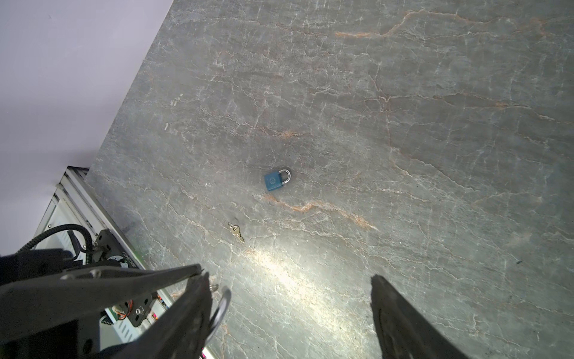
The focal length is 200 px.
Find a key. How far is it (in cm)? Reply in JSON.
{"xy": [234, 227], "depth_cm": 33.8}
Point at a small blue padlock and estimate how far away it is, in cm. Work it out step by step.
Location: (273, 183)
Endpoints: (265, 183), (290, 175)
Span in the image = sqrt((290 - 265)**2 + (183 - 175)**2) = 26 px
Actual span ~ 4.2 cm
Distance = focal length * actual span / span in the image = 200 * 4.2 / 26 = 32.3 cm
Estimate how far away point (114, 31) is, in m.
0.447
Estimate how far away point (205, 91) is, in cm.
39.8
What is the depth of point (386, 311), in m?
0.080
